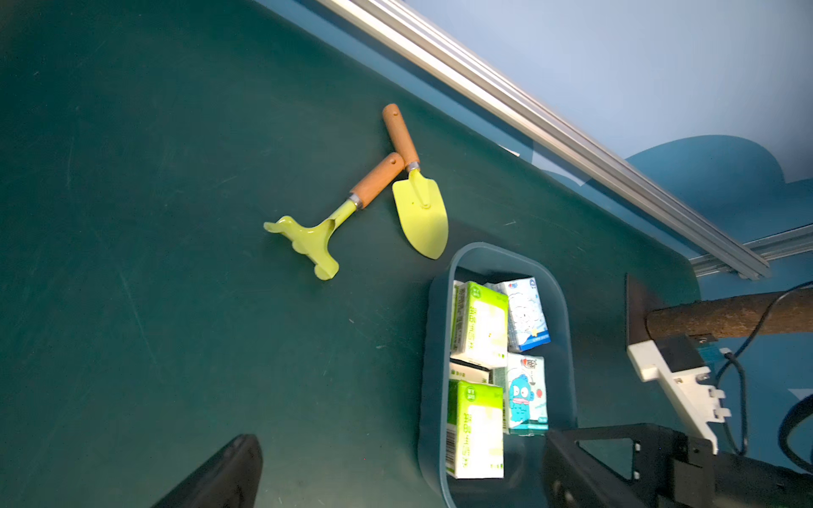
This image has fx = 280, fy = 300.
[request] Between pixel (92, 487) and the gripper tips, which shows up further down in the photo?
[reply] Pixel (92, 487)
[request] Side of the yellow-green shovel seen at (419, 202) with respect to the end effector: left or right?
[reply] Right
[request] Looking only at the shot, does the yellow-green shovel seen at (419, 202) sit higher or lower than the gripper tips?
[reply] Higher
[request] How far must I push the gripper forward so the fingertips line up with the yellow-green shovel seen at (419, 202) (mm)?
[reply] 269 millimetres
